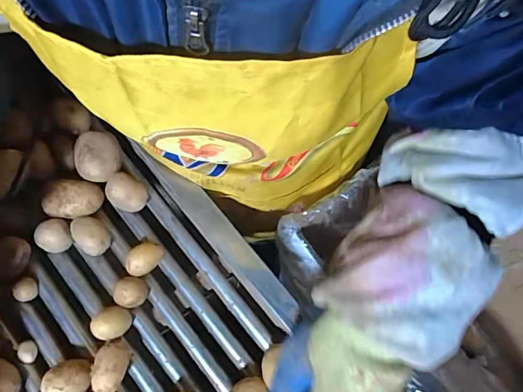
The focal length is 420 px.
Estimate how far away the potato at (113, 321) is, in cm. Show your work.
Edges: (89, 323), (132, 323)
Physical size: about 4.6 cm
Size in the image = 132 - 89 = 43 px
Distance = focal length * physical size / size in the image = 420 * 4.6 / 43 = 44.9 cm
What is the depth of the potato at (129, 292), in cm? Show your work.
Edges: (113, 292), (149, 292)
Physical size: about 4.0 cm
Size in the image = 149 - 113 = 36 px
Distance = focal length * physical size / size in the image = 420 * 4.0 / 36 = 46.7 cm
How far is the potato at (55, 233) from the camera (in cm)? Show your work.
Edges: (33, 237), (71, 237)
Physical size: about 4.4 cm
Size in the image = 71 - 33 = 38 px
Distance = focal length * physical size / size in the image = 420 * 4.4 / 38 = 48.6 cm
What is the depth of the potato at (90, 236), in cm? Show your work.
Edges: (71, 236), (111, 236)
Physical size: about 4.7 cm
Size in the image = 111 - 71 = 40 px
Distance = focal length * physical size / size in the image = 420 * 4.7 / 40 = 49.4 cm
